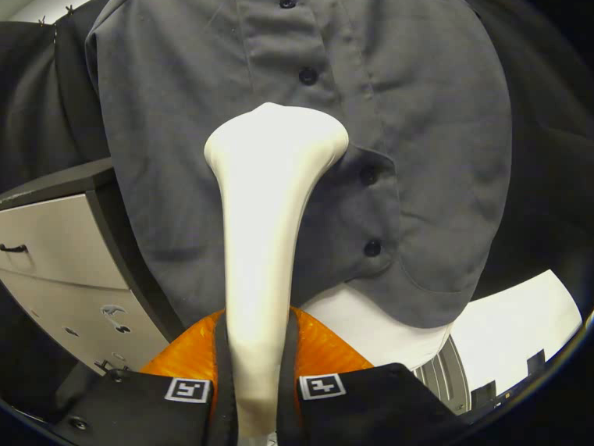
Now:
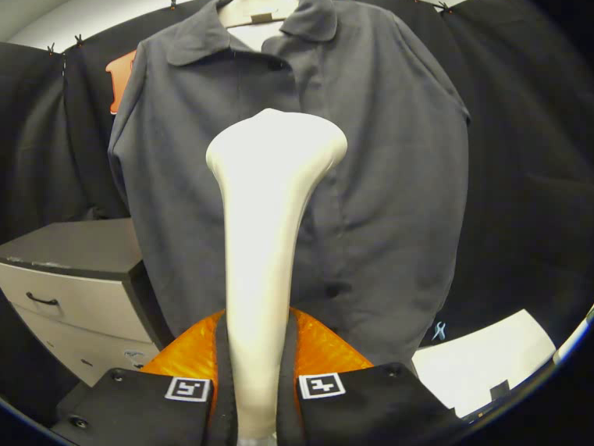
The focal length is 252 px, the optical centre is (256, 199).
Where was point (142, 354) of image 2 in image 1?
[121, 310]
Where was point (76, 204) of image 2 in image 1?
[69, 160]
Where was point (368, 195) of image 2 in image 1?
[389, 67]
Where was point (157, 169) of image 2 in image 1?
[138, 51]
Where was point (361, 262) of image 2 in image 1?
[396, 147]
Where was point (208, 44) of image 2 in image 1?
out of view
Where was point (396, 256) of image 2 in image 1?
[437, 143]
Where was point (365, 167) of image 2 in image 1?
[380, 40]
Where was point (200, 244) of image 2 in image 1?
[185, 128]
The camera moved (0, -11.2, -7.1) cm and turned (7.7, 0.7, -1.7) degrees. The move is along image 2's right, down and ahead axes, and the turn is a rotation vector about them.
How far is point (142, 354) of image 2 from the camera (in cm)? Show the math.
Same point in image 1: (121, 310)
Lens distortion: too large to triangulate
Depth ≈ 34.5 cm
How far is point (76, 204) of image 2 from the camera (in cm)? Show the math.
Same point in image 1: (69, 160)
Lens distortion: too large to triangulate
Depth ≈ 94.2 cm
